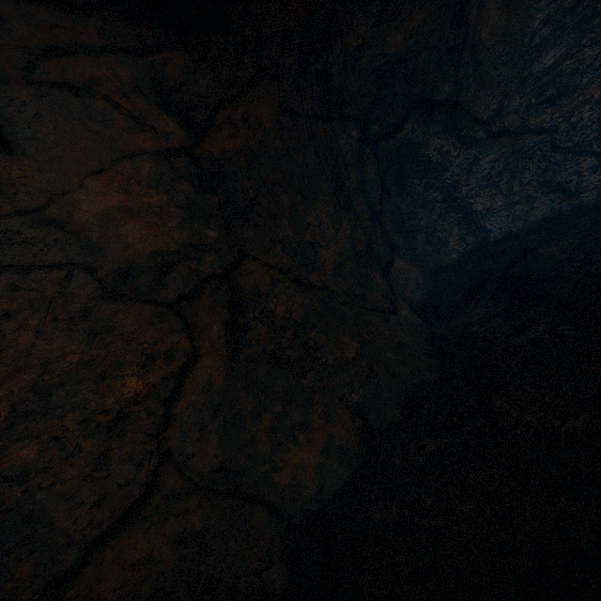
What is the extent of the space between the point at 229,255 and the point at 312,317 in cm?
127

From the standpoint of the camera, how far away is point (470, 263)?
6.36 meters

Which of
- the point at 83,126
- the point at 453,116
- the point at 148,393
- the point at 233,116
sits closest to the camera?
the point at 148,393

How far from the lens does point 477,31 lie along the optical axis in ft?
16.8

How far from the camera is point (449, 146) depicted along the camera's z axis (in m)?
6.51

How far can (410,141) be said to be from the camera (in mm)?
6531

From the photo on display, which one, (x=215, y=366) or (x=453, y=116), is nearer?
(x=215, y=366)

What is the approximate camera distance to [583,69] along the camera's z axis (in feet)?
16.8

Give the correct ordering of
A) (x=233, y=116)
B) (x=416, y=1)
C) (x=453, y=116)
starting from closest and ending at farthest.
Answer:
1. (x=233, y=116)
2. (x=416, y=1)
3. (x=453, y=116)

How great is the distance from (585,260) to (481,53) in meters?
4.16

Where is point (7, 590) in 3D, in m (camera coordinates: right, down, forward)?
(-1.67, 1.66, 1.72)

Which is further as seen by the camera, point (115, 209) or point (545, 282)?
point (545, 282)

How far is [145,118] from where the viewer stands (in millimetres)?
3180

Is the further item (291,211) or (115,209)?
(291,211)

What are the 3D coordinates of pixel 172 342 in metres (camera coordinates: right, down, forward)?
(-1.15, 0.37, 2.69)

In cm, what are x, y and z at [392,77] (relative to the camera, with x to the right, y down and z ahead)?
(161, -387, 521)

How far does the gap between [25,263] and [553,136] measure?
827 cm

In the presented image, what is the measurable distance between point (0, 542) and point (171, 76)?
13.8ft

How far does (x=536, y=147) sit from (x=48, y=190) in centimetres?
795

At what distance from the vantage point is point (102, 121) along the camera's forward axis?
288 cm

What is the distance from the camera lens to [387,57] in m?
4.82

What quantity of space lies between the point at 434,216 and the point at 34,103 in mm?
7474

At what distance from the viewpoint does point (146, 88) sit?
3.19 m
